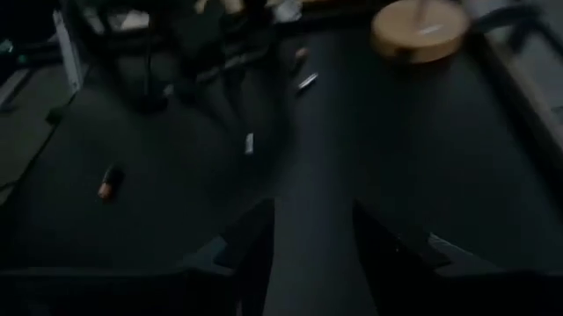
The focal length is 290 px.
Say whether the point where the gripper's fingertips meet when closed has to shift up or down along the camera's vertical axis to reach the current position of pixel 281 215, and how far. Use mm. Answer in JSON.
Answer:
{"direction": "down", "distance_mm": 50}

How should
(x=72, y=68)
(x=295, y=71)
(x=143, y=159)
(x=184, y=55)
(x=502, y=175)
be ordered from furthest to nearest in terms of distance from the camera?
(x=72, y=68) > (x=295, y=71) > (x=143, y=159) > (x=502, y=175) > (x=184, y=55)

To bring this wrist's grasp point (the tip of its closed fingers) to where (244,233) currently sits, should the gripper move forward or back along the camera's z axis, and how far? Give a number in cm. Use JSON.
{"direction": "back", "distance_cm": 3.5}

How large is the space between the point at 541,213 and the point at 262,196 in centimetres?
30.5

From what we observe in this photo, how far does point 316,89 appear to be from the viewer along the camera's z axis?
45.8 centimetres

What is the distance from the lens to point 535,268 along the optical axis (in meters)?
0.27

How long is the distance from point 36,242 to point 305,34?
1.777 ft

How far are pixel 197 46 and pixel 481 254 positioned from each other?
352 millimetres

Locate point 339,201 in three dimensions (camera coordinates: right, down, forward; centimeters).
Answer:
(6.6, 5.1, 34.2)

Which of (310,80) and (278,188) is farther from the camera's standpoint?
(310,80)

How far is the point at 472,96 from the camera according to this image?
40.0 cm

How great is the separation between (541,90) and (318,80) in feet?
1.00

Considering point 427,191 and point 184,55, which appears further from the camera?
point 427,191

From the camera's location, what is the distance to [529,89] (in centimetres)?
37.7

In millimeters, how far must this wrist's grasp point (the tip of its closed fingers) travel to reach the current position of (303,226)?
231

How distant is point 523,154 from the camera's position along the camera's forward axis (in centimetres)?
33.8

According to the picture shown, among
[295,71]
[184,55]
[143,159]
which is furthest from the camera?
[295,71]

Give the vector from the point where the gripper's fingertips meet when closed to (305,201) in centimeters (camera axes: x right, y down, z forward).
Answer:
(1.6, 3.3, 24.0)

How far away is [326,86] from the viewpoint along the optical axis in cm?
45.8

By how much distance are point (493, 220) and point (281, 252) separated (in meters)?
0.23

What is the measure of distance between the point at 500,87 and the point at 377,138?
0.627ft

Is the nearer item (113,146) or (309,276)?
(309,276)

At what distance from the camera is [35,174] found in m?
0.45

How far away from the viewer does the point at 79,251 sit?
0.36 meters

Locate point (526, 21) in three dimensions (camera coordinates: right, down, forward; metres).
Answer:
(0.370, -0.210, 0.431)

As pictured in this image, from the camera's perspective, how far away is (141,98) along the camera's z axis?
1.030 feet

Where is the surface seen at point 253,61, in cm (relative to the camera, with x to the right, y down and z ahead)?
(-3.9, -12.9, 37.4)
